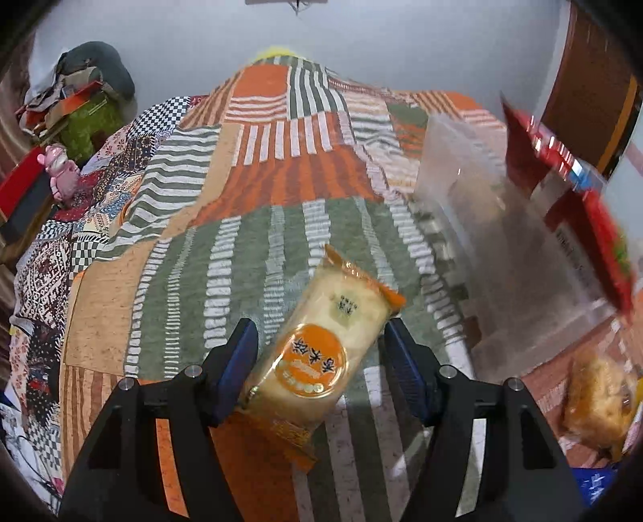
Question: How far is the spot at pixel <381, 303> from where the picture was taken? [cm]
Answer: 10.7 cm

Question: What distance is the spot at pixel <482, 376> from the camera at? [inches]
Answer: 4.0 in

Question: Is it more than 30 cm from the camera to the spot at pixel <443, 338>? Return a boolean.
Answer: False

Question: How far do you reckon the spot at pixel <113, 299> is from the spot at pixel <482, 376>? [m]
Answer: 0.261 m

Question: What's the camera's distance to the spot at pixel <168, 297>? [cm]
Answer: 14.0 cm

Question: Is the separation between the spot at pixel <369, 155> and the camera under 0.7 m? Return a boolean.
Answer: True

